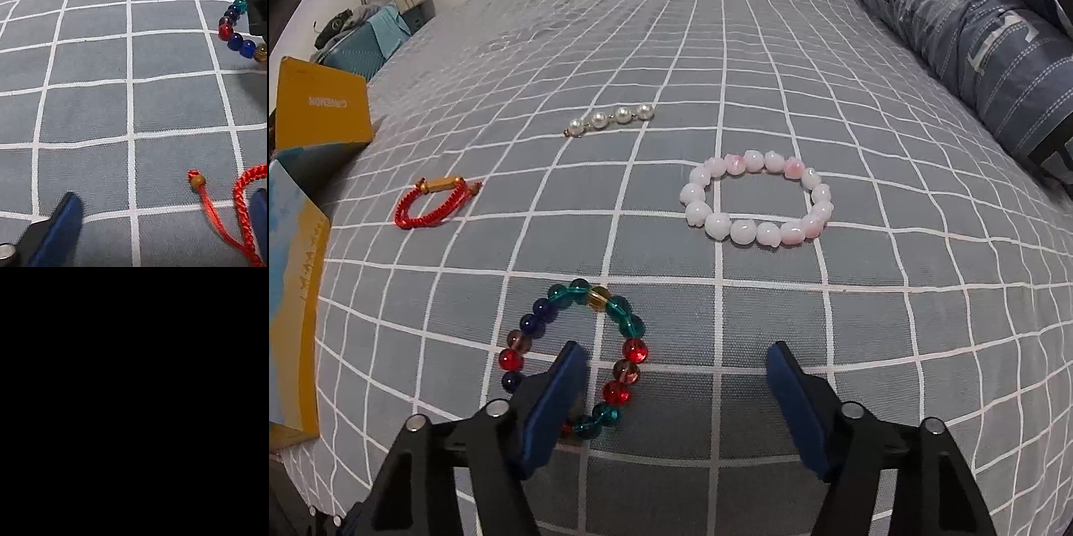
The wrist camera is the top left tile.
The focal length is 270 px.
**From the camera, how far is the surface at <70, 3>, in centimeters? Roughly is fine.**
Approx. 19 cm

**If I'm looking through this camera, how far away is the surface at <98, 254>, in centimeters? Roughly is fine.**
Approx. 10 cm

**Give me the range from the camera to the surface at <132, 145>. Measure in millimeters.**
Approx. 128 mm

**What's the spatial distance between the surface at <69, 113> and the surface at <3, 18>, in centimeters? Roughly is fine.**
Approx. 13 cm

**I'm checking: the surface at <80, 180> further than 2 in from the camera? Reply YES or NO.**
YES

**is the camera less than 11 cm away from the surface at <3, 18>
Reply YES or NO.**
NO

